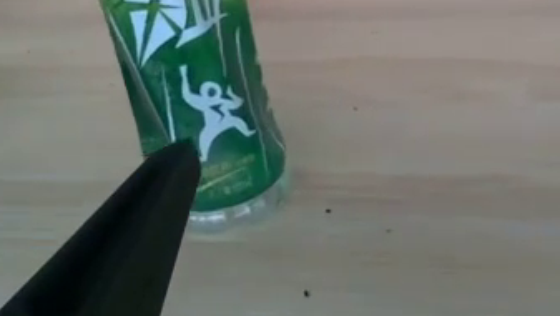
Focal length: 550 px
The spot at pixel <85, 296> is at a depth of 8.6 centimetres.
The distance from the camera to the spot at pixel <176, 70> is 22.8 centimetres.
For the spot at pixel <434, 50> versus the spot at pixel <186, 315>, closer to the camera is the spot at pixel <186, 315>.
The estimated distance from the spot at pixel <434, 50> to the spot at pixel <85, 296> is 33.2 centimetres.
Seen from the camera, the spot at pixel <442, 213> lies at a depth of 24.3 centimetres.
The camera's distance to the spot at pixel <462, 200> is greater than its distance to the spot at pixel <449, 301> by 4.5 centimetres.
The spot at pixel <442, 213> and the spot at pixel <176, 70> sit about 13.1 centimetres from each other.
